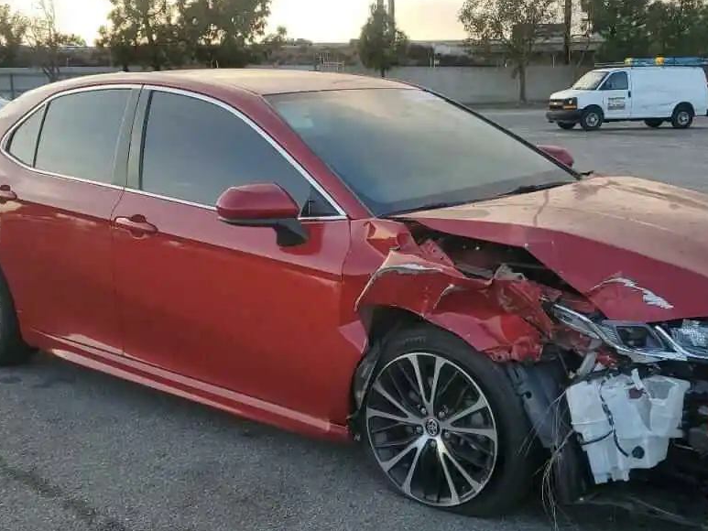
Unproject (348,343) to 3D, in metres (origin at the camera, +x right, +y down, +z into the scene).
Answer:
(-0.02, 0.30, 3.58)

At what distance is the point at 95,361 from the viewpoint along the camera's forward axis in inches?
181

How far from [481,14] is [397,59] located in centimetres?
554

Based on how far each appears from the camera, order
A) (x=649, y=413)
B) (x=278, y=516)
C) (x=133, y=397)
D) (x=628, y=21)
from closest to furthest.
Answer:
1. (x=649, y=413)
2. (x=278, y=516)
3. (x=133, y=397)
4. (x=628, y=21)

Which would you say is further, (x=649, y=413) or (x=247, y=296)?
(x=247, y=296)

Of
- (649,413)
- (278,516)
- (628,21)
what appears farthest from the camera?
(628,21)

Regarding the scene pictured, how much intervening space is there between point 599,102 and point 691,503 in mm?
27249

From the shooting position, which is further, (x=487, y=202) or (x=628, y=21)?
(x=628, y=21)

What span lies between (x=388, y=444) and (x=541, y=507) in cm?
62

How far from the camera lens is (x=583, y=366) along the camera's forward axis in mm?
3077

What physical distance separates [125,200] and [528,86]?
55186 mm

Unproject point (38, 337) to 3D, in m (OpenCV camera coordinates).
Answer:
(-1.64, 0.38, 4.96)

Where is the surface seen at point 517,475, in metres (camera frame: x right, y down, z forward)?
(0.57, 0.73, 3.19)

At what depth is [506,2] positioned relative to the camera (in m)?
54.4

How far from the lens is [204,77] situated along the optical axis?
4528 mm

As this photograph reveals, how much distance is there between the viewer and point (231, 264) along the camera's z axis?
3.87 m

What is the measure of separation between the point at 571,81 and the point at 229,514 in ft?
186

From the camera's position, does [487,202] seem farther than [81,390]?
No

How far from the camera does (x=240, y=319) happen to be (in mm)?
3880

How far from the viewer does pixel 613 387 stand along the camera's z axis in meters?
2.98

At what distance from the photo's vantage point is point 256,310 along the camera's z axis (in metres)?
3.81

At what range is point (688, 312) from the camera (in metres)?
2.92

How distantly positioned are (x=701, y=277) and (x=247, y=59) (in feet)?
174
